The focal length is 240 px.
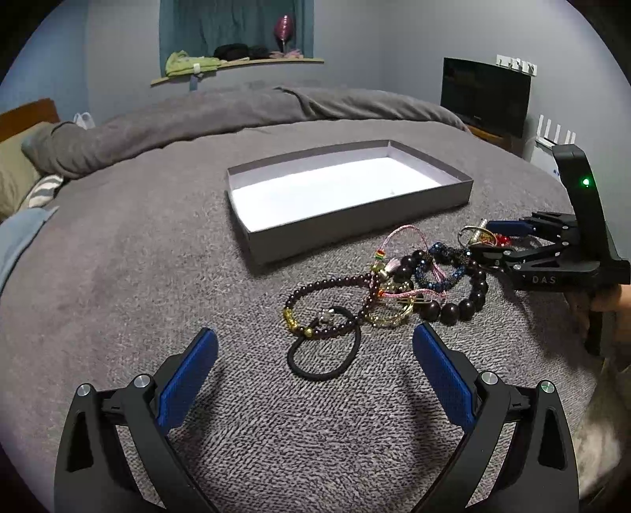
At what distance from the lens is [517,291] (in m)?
0.158

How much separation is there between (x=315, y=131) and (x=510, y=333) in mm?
614

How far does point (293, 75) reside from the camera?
1.815 meters

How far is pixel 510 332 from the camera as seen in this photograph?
0.425ft

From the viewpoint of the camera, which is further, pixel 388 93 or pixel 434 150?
pixel 388 93

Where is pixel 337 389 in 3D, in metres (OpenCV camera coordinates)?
(0.012, 0.068, 0.115)

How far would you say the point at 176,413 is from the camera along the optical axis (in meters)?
0.061

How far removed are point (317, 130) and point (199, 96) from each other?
79.2 centimetres

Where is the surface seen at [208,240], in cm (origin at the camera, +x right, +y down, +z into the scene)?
(-11.2, -2.2, 23.8)

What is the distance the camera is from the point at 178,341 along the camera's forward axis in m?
0.143

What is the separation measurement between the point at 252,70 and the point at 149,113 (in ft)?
4.896

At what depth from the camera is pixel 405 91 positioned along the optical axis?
1.809 metres

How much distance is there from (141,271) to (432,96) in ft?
7.504

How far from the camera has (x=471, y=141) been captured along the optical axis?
63.0 centimetres

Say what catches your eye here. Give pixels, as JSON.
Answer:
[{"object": "small dark bead bracelet", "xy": [327, 308]}, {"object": "black hair tie", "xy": [323, 359]}]

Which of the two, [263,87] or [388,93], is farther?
[263,87]

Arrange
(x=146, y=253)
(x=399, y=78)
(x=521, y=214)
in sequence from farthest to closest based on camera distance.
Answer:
(x=399, y=78) → (x=521, y=214) → (x=146, y=253)

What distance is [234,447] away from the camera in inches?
3.45
